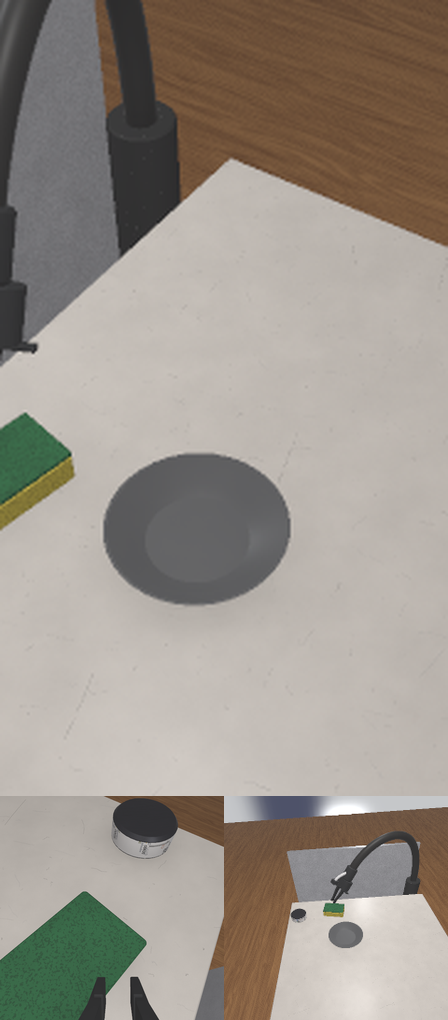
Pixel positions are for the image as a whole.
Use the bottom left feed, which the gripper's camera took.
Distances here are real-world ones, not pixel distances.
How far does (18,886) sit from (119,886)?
116mm

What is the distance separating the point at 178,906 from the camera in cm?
20.4

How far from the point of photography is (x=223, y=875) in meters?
0.23

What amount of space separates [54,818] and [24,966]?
8.74 inches

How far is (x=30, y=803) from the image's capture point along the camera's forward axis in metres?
0.27

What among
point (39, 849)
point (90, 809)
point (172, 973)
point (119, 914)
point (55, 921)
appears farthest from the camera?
point (90, 809)

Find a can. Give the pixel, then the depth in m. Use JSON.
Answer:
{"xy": [143, 828], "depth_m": 0.211}

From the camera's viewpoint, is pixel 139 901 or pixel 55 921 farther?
pixel 139 901

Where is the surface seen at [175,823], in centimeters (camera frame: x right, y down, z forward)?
(8.0, -10.7, 22.1)

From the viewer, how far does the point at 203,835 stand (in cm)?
146.9

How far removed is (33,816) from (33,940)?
8.23 inches

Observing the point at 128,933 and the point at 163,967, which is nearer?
the point at 128,933

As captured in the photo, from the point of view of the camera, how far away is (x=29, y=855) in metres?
0.22

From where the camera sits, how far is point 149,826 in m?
0.21

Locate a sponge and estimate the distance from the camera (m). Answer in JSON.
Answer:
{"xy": [66, 962], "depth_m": 0.128}

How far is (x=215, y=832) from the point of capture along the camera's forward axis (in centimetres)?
150.1

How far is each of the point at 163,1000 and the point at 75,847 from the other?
206 mm

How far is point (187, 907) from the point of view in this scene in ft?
0.67

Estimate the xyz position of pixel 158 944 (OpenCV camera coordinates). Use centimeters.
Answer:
(4.8, 3.8, 18.1)
